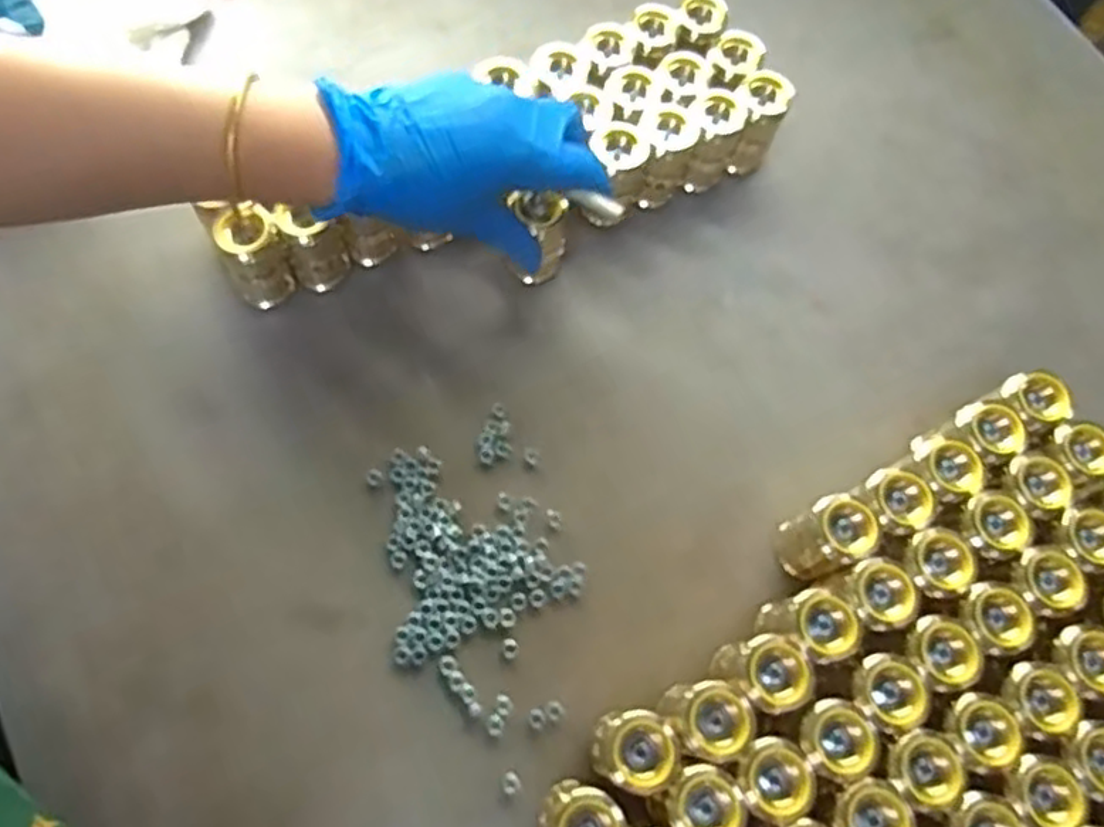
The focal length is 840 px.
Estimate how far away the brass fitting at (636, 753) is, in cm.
37.6
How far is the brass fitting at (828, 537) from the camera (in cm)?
42.3
